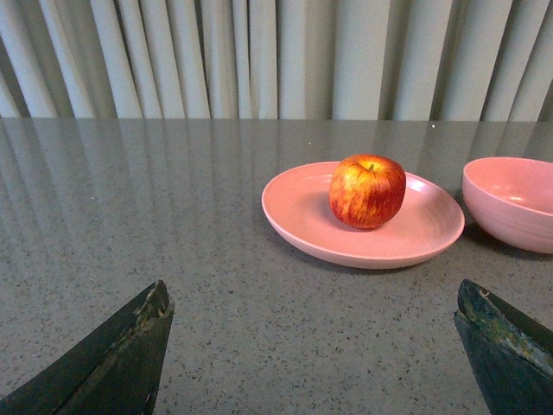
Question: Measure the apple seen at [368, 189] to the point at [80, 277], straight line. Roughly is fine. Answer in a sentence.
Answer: As the crow flies, the apple seen at [368, 189] to the point at [80, 277] is 10 inches.

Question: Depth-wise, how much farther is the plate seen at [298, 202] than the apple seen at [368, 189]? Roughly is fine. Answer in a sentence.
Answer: Relative to the camera, the plate seen at [298, 202] is deeper than the apple seen at [368, 189] by 3 inches.

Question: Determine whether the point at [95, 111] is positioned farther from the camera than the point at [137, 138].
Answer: Yes.

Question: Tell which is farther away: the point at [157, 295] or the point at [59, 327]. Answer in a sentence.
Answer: From the camera's viewpoint, the farther of the point at [157, 295] and the point at [59, 327] is the point at [59, 327].

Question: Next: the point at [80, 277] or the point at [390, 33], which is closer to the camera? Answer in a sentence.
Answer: Of the two, the point at [80, 277] and the point at [390, 33], the one nearest the camera is the point at [80, 277].

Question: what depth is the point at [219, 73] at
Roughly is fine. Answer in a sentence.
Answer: The z-distance from the camera to the point at [219, 73] is 26 inches.

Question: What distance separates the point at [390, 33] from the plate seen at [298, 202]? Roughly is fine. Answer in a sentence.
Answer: The distance separating the point at [390, 33] and the plate seen at [298, 202] is roughly 18 inches.

